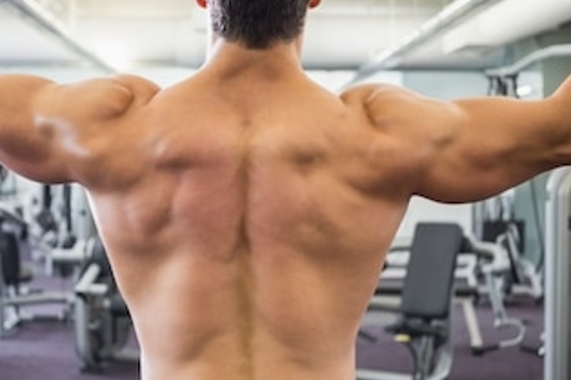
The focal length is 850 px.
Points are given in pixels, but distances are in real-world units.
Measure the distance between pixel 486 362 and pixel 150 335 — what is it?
4453 mm

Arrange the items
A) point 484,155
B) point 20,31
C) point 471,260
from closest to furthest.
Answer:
point 484,155 → point 471,260 → point 20,31

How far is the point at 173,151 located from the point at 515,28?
7.04 metres

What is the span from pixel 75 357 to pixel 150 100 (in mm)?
4472

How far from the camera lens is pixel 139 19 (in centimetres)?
935

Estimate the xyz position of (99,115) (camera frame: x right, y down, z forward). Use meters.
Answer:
(-0.23, -0.09, 1.04)

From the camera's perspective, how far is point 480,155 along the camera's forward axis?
1.02m

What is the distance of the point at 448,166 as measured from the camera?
1034 millimetres

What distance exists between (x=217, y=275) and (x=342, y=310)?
0.54 ft

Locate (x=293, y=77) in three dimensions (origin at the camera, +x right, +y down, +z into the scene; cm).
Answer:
(1, -14, 107)

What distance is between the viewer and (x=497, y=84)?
7.51 meters

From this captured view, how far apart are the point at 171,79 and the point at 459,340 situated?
674 cm

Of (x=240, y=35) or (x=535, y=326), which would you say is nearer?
(x=240, y=35)

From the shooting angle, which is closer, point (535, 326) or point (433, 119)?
point (433, 119)

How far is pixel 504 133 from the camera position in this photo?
1019 millimetres

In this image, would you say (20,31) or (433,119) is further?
(20,31)

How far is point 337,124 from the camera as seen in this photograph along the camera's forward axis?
105 cm

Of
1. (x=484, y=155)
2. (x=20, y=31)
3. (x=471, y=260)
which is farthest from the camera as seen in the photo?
(x=20, y=31)

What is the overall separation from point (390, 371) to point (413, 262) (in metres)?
0.74

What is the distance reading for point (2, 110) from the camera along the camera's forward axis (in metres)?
1.03

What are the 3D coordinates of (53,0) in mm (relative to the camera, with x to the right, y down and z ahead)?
(-2576, -2102, 9265)

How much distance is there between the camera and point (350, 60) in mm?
9558

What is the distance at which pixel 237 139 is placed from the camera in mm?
1031
